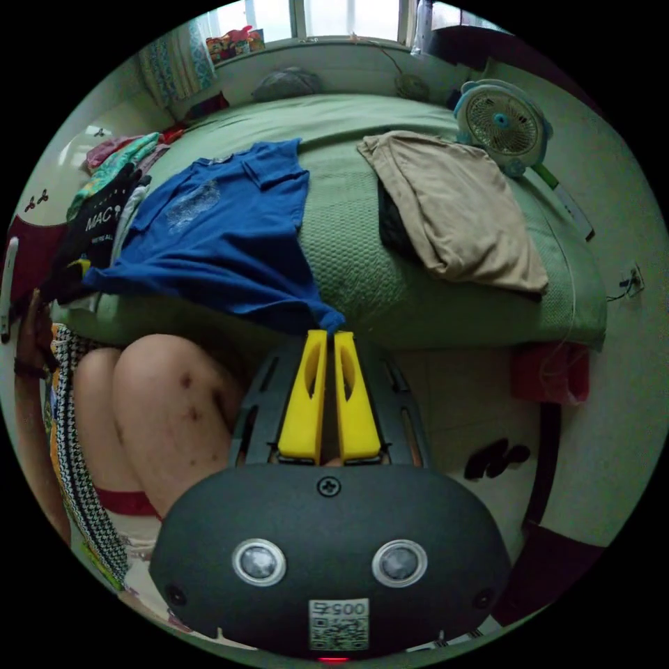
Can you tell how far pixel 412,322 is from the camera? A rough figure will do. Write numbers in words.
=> twenty-six centimetres
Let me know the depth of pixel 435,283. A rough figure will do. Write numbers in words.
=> twenty-three centimetres
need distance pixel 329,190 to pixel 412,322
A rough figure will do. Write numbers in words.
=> twenty-six centimetres
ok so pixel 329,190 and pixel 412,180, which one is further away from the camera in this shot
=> pixel 329,190
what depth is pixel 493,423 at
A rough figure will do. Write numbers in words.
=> sixty-six centimetres
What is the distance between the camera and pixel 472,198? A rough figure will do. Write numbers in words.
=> twenty-two centimetres
